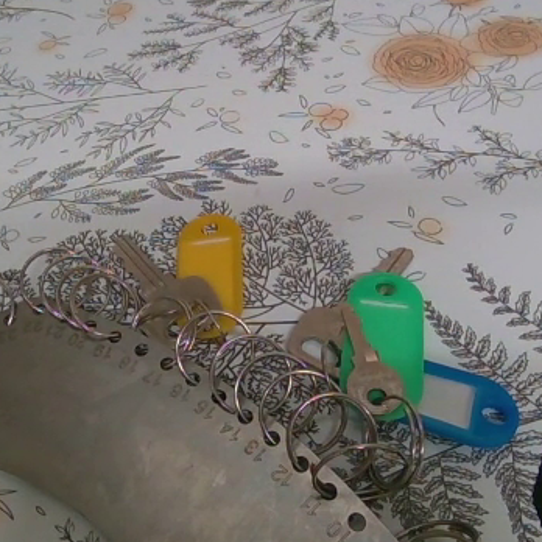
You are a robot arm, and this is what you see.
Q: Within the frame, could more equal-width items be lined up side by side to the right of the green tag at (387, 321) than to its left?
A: no
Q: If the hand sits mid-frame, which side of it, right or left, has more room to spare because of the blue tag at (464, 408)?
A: left
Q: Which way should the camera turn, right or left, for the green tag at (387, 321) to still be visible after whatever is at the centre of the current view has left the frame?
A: right
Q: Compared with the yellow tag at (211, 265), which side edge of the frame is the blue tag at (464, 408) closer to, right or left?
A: right
